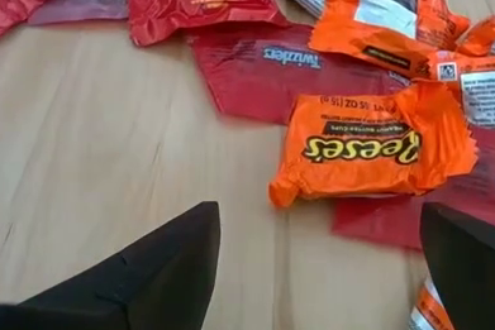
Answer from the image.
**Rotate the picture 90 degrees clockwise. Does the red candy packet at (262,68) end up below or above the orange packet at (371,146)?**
Above.

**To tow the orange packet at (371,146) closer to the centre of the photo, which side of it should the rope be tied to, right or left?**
Left.

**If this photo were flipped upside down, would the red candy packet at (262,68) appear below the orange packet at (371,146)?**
Yes.

